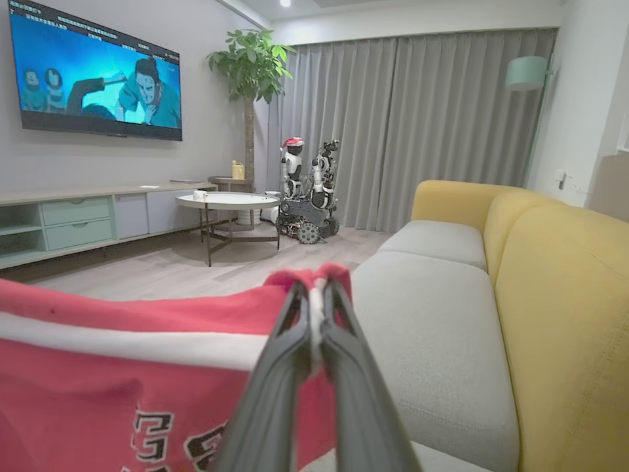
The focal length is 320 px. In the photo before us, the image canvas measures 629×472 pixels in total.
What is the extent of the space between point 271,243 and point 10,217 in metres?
1.781

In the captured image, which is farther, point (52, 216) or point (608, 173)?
point (52, 216)

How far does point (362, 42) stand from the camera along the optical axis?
353.0 cm

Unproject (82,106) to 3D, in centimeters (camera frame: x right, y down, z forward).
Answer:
(-152.9, -85.5, 217.3)

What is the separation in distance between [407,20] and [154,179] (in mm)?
2819

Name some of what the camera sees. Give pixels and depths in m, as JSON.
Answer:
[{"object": "yellow backrest", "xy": [616, 314], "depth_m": 0.428}]

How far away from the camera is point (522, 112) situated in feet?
9.805

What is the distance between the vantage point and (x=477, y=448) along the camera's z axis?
55.2 cm

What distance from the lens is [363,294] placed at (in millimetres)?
1053

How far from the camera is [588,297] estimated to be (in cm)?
49.0

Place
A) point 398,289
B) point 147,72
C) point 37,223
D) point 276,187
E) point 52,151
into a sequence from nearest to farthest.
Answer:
point 398,289 → point 37,223 → point 52,151 → point 147,72 → point 276,187

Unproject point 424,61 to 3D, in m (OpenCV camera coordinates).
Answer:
(1.085, -1.716, 3.297)

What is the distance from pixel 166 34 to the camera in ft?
8.902

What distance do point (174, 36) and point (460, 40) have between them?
256.6 cm

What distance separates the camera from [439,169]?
3.369 m

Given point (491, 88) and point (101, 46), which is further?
point (491, 88)

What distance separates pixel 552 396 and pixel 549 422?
42mm

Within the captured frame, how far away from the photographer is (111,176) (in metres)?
2.462
